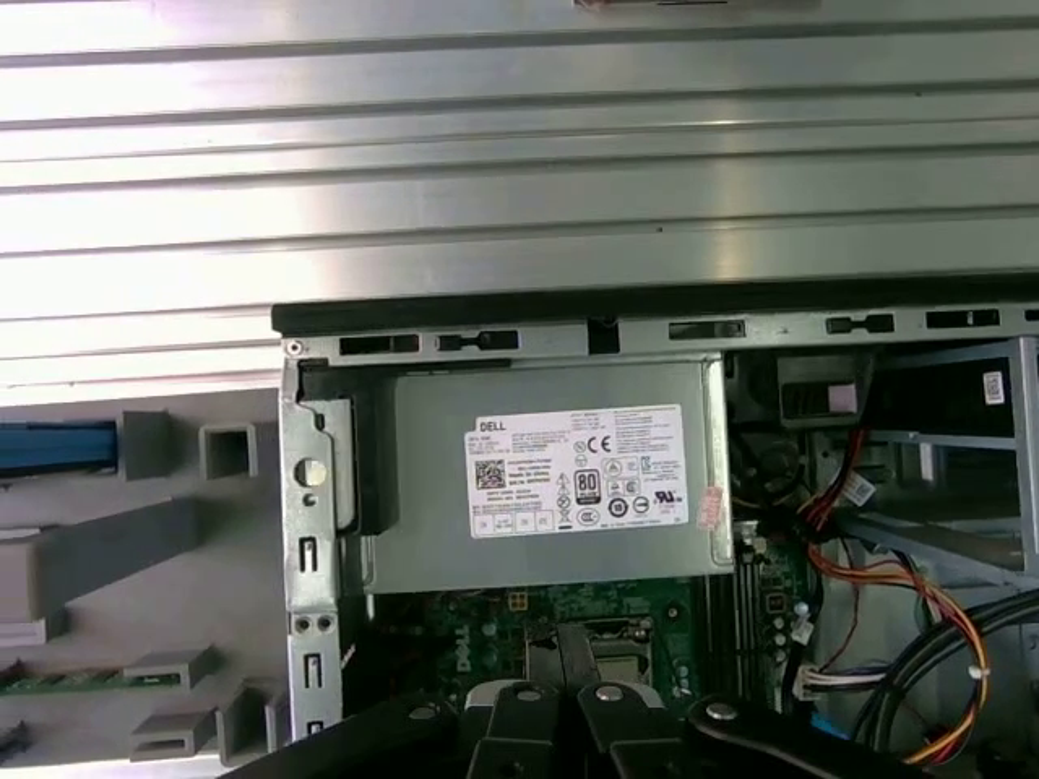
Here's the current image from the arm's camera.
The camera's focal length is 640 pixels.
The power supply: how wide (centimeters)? To grasp the power supply, the gripper must open about 7.5 centimetres.
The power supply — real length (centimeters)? A ruler laid along the power supply would read about 11.5 centimetres.
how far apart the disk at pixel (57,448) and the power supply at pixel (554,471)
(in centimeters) A straight line from the disk to the power supply would be 23.8 centimetres long.
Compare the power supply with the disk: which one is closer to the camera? Of the power supply and the disk, the shallower in depth is the power supply.
